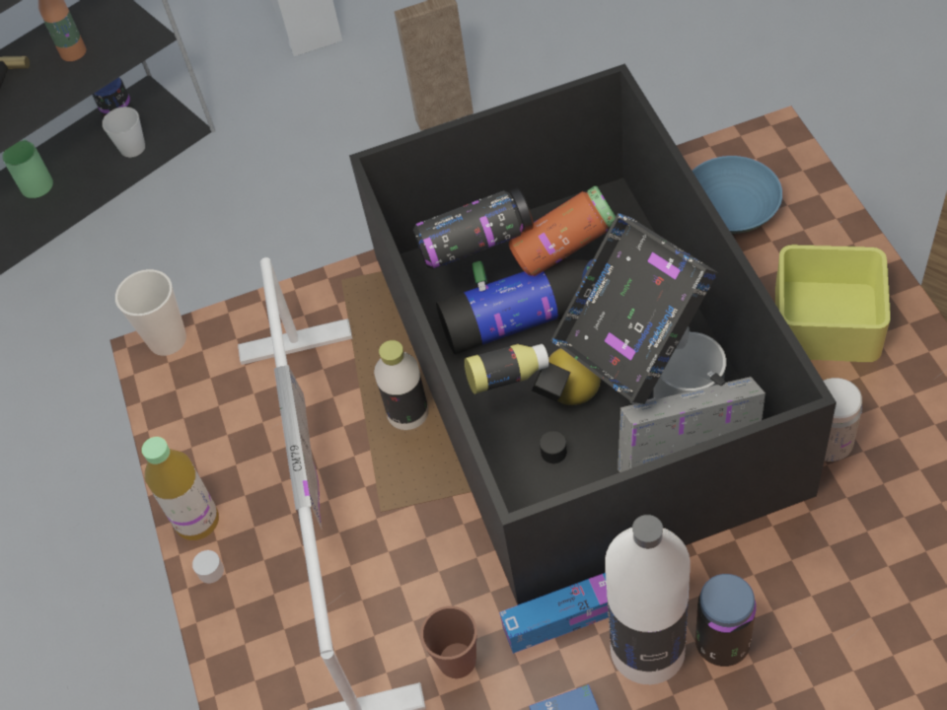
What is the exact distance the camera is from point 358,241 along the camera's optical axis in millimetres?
3084

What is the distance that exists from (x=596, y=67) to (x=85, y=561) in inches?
66.01

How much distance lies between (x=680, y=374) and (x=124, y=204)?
184.4cm

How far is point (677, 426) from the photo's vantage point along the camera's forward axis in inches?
64.06

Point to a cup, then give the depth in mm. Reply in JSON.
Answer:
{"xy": [451, 640], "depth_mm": 1619}

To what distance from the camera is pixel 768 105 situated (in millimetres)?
3188

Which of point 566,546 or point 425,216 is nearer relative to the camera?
point 566,546

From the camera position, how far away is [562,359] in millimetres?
1753

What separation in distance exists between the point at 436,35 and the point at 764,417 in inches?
62.47

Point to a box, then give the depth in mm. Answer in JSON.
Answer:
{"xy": [686, 420], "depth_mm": 1627}

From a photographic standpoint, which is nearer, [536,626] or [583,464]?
[536,626]

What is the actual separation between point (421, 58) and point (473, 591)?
5.634 feet

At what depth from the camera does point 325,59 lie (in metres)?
3.440

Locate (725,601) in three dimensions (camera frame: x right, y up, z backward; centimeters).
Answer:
(27.8, -27.2, -148.9)

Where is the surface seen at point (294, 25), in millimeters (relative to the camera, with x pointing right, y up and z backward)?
(-448, 826, -3377)

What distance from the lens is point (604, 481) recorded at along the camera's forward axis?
1.485 m

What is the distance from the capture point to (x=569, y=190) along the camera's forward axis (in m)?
2.001

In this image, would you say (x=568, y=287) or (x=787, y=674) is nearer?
(x=787, y=674)

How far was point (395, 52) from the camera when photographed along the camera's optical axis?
3.427m
